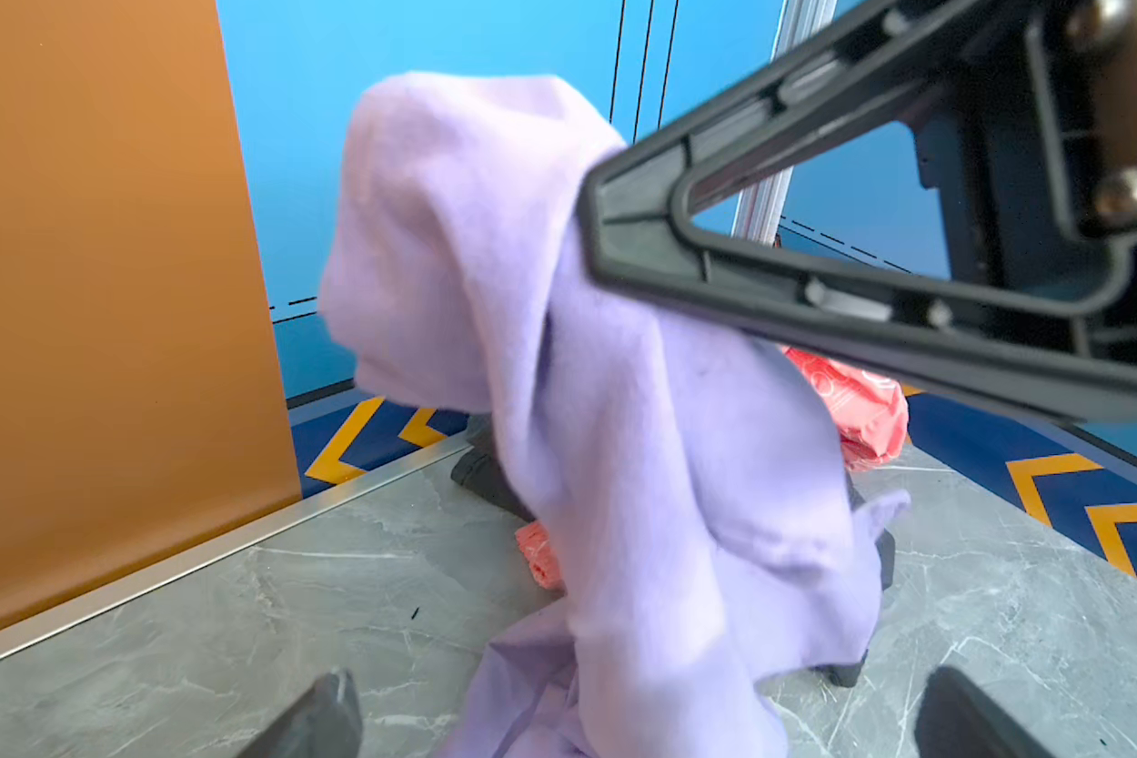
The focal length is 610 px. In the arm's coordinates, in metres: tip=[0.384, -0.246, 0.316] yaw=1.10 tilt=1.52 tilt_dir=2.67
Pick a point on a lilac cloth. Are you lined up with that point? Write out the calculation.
Lilac cloth: at (511, 325)
Spot straight below the gripper: below the picture
Error right in the picture ≈ -0.029 m
Error up in the picture ≈ 0.041 m
Picture right, in the arm's axes = (cos(yaw), sin(yaw)) = (cos(1.10), sin(1.10)) = (0.454, 0.891)
Picture up, in the arm's axes = (-sin(yaw), cos(yaw)) = (-0.891, 0.454)
Move = error right × picture right + error up × picture up = -0.029 × (0.454, 0.891) + 0.041 × (-0.891, 0.454) = (-0.050, -0.007) m
Target = tip + move = (0.384, -0.246) + (-0.050, -0.007) = (0.334, -0.253) m
Distance to move = √((-0.050)² + (-0.007)²) = 0.050 m
Lined up (within 0.02 m)? 0.050 ≥ 0.02, so no
